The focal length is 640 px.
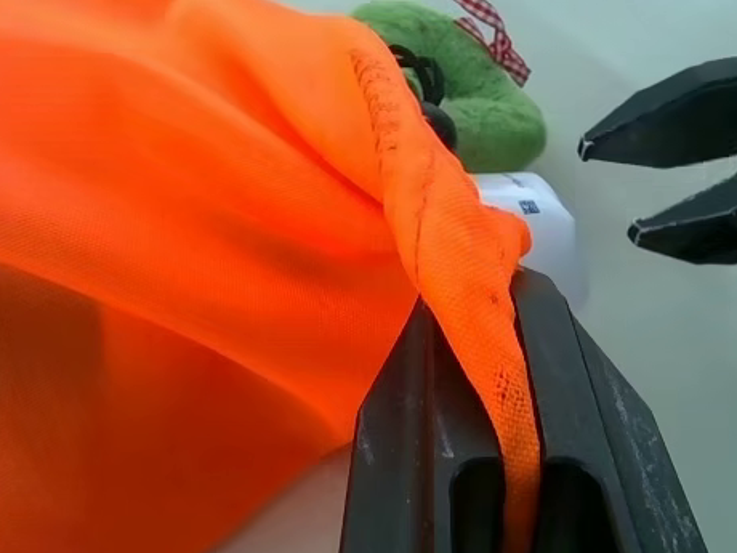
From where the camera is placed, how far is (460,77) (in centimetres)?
21.4

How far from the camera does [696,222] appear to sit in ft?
0.42

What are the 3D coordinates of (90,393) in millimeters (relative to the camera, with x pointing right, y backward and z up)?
(-52, -125, -22)

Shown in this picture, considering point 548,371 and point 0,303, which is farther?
point 0,303

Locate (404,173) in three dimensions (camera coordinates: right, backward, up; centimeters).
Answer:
(0.5, -7.8, 1.3)

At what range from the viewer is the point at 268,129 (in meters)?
0.12

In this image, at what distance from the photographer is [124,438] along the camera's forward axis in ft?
0.42

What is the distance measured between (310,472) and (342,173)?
0.231 feet

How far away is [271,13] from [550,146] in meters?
0.14

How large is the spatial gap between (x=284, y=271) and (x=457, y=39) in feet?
0.45

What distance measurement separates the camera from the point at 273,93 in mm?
112

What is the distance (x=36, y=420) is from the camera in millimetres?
123

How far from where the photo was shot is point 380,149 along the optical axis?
0.09 meters

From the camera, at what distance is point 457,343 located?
0.07m

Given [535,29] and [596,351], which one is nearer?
[596,351]

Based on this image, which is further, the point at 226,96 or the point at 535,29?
the point at 535,29

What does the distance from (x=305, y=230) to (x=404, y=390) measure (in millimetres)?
52

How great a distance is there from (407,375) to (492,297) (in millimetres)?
13

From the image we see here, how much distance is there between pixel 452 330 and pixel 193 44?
0.09 m

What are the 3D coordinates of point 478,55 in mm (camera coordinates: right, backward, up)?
(39, -219, 79)

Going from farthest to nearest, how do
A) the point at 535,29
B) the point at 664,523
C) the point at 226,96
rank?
the point at 535,29
the point at 226,96
the point at 664,523

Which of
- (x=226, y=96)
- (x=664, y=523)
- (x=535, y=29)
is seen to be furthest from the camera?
(x=535, y=29)

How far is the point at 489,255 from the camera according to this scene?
0.238ft
